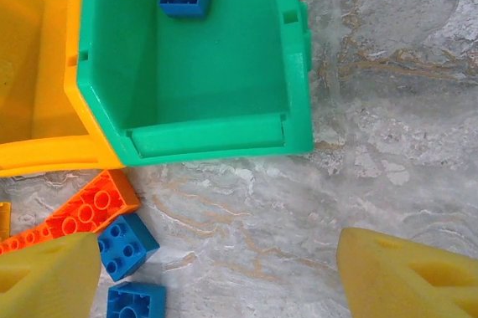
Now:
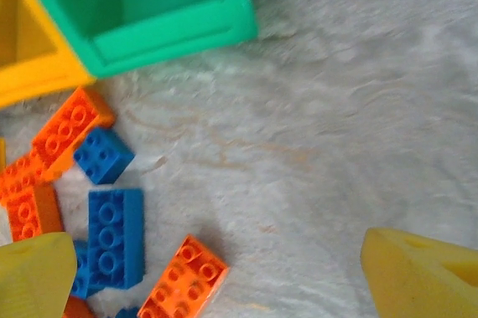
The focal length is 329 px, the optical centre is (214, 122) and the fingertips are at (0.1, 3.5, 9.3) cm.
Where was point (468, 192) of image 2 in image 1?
out of view
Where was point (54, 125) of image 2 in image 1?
[73, 205]
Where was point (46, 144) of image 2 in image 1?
[63, 224]
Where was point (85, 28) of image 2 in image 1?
[123, 119]
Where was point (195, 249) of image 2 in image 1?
out of view
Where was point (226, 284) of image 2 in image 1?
out of view
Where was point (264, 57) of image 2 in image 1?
[310, 163]
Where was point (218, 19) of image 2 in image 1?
[275, 133]
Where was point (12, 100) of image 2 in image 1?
[28, 172]
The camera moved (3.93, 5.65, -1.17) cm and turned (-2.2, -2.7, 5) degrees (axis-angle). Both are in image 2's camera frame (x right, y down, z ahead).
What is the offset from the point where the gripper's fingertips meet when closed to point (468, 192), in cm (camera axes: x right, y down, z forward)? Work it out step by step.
Same point in image 1: out of view, so can't triangulate
Estimated depth ≈ 16.8 cm
Right of the camera = (x − centre x) × depth / focal length = (468 − 214) × 16.8 / 329 = 13.0 cm
Down from the camera = (y − centre y) × depth / focal length = (192 − 122) × 16.8 / 329 = 3.6 cm
From the fingertips = (right, down, depth) − fingertips = (13.0, 3.6, 16.8) − (0.1, 3.5, 9.3) = (12.9, 0.1, 7.5) cm
If I closed now, would that point be between the fingertips? no
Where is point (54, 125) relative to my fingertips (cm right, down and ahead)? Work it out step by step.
Same point in image 1: (73, 205)
Lens distortion: small
With the camera's turn undone = (73, 205) rotated by (2.2, 2.7, -5) degrees = (99, 201)
Parallax in y = 201 − 125 = 76 px
Pixels from centre = 201 − 122 = 79 px
Depth = (focal length × move down − pixels from centre × move ahead) / parallax = (329 × 5.65 − 79 × (-1.17)) / 76 = (1858.85 − (-92.43)) / 76 = 1951.28 / 76 = 25.7 cm
Right of the camera ≈ -12.7 cm
Down from the camera ≈ 0.2 cm
From the fingertips = (right, down, depth) − fingertips = (-12.7, 0.2, 25.7) − (0.1, 3.5, 9.3) = (-12.8, -3.3, 16.4) cm
If I closed now, would that point be between the fingertips? no
